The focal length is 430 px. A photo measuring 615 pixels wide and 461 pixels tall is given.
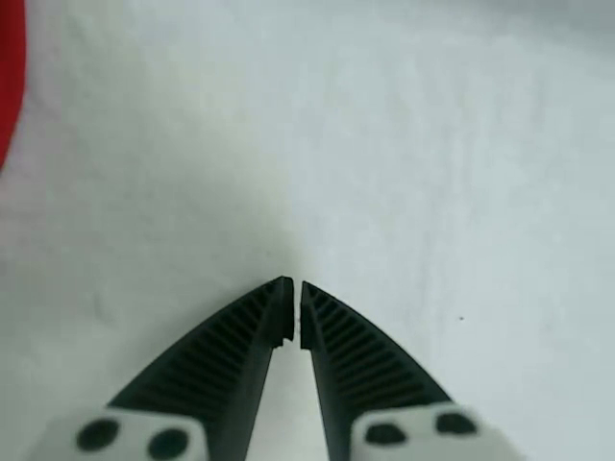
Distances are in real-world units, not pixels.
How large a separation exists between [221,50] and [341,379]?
88 millimetres

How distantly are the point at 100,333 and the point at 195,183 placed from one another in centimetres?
5.0

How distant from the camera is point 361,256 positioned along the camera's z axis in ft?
0.410

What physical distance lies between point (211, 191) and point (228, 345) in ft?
0.142

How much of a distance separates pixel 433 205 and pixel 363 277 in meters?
0.029

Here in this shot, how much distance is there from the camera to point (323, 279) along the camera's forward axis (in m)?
0.125

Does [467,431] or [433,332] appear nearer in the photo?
[467,431]

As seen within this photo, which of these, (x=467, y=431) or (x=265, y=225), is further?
(x=265, y=225)

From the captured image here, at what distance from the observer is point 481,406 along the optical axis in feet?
0.440

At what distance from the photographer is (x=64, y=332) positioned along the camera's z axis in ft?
0.398

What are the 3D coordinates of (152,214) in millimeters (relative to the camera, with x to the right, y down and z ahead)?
(-45, -4, 119)

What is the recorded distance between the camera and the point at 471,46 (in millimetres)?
120

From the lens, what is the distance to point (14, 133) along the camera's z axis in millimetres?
113

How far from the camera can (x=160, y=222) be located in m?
0.119

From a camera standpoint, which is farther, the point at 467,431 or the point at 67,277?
the point at 67,277

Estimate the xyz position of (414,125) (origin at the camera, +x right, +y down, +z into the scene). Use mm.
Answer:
(27, -30, 121)

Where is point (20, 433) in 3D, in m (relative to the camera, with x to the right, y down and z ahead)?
(-0.086, 0.059, 0.124)

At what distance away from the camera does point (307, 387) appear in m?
0.129

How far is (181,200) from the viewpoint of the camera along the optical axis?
119 millimetres

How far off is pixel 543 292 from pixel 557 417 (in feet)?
0.136

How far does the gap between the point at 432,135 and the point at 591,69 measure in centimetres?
4.9
